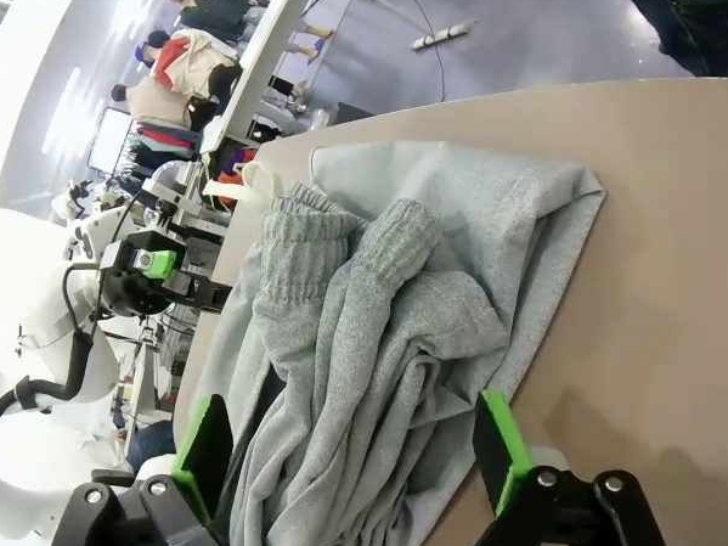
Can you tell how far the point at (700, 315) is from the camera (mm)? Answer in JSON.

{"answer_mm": 121}

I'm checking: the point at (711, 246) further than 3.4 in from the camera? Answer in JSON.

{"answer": true}

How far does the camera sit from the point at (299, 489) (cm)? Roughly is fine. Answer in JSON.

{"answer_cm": 18}

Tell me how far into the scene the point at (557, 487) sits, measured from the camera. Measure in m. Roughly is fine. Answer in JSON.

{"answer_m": 0.09}

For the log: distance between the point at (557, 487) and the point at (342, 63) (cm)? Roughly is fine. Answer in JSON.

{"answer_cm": 373}

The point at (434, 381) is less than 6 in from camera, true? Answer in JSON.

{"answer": false}

